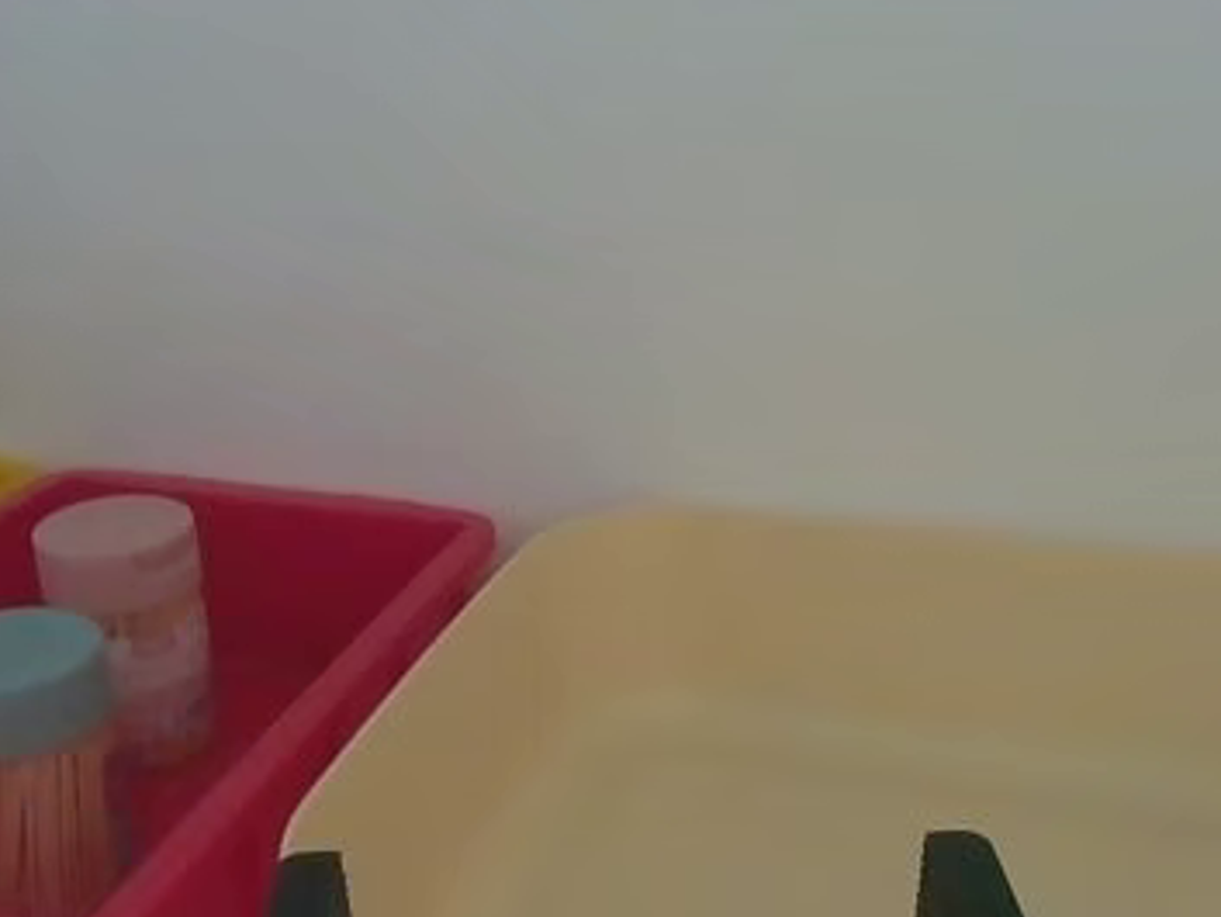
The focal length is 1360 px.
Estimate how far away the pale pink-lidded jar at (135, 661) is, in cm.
43.8
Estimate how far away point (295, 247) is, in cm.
46.2
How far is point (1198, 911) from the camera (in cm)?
38.3
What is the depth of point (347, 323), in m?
0.47
